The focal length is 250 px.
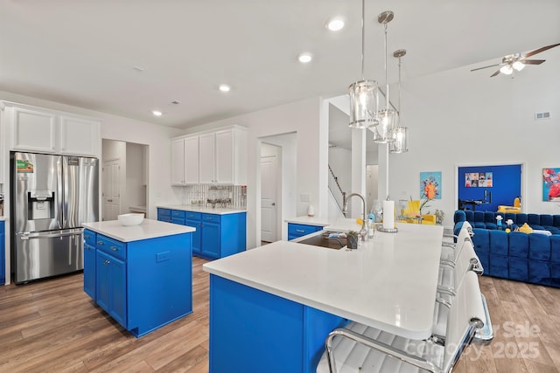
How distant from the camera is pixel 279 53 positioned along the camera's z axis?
2.52 metres

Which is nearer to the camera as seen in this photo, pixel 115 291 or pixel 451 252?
pixel 115 291

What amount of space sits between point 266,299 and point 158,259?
153 cm

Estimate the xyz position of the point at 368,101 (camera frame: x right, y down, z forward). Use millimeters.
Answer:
(601, -574, 1661)

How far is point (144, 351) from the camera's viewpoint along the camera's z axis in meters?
1.95

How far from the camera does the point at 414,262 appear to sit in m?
1.43

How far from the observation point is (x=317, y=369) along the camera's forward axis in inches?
39.9

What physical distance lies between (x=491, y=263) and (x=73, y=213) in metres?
6.28

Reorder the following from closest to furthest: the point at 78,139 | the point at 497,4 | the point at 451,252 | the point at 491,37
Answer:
the point at 497,4, the point at 491,37, the point at 451,252, the point at 78,139

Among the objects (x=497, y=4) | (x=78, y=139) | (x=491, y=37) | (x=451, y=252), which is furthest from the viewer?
(x=78, y=139)

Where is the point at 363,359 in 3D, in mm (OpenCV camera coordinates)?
(357, 740, 1049)

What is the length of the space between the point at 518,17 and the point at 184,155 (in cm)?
522

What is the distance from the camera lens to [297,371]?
40.5 inches

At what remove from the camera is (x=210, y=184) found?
16.2 feet

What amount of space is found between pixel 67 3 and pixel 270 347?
8.92 feet

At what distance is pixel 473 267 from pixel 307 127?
299 centimetres

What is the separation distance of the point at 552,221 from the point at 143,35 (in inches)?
320

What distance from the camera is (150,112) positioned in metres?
4.50

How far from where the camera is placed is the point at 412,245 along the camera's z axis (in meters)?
1.84

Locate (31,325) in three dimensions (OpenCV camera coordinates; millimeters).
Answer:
(-2353, 1315, 2320)

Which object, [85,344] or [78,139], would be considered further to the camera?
[78,139]

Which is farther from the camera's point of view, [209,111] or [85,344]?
[209,111]

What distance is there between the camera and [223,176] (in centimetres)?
457
